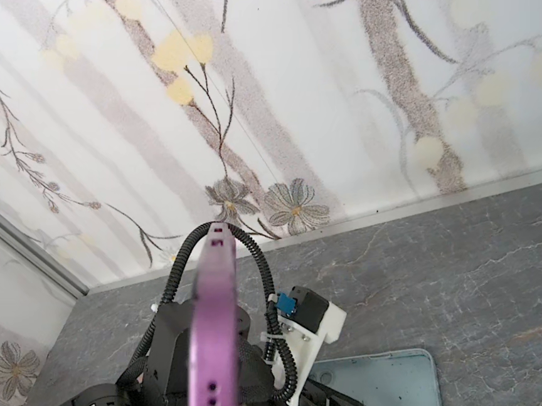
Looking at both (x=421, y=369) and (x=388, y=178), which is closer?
(x=421, y=369)

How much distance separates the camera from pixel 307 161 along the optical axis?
0.62 meters

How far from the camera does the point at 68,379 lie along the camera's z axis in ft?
2.45

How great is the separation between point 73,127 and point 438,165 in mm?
541

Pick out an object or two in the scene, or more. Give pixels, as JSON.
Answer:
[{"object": "purple phone", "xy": [211, 319]}]

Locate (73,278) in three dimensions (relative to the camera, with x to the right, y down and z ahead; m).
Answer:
(-0.467, 0.167, 0.945)

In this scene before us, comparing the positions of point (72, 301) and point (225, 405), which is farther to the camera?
point (72, 301)

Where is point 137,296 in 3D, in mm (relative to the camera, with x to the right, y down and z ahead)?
(-264, 173, 805)

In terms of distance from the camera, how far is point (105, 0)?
1.674 ft

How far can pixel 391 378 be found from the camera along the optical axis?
45.5 cm

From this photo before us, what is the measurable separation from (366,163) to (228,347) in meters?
0.56

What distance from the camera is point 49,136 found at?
26.56 inches

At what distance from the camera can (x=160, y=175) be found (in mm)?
691

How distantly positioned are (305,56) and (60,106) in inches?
15.06

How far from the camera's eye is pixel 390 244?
1.894ft

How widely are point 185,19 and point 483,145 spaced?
1.282ft

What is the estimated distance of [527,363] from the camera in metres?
0.41
